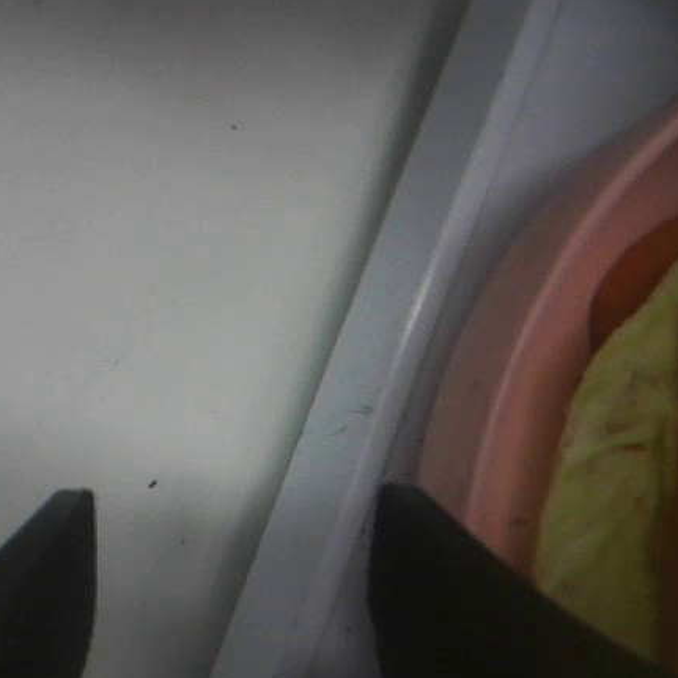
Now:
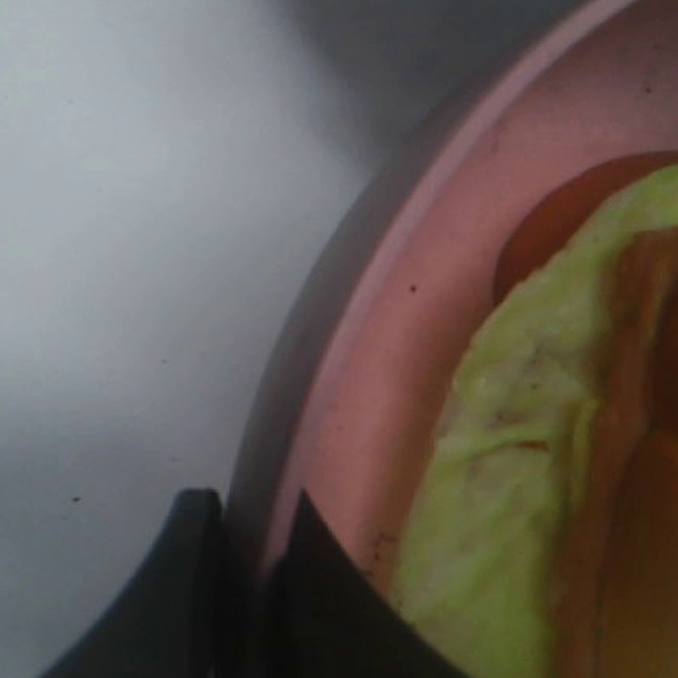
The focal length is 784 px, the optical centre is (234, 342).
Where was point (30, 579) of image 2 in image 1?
out of view
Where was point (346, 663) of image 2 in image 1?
on the gripper
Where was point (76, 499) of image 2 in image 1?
out of view
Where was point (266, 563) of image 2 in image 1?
on the gripper
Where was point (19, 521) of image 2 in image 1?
out of view
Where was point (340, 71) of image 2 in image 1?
out of view
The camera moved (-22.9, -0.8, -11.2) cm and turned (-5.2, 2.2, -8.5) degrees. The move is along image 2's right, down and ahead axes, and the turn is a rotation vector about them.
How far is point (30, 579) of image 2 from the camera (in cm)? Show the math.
Same point in image 1: out of view, so can't triangulate
Depth ≈ 22.9 cm
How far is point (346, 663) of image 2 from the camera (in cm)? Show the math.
Same point in image 1: it moves with the camera, so can't triangulate
Depth ≈ 7.3 cm
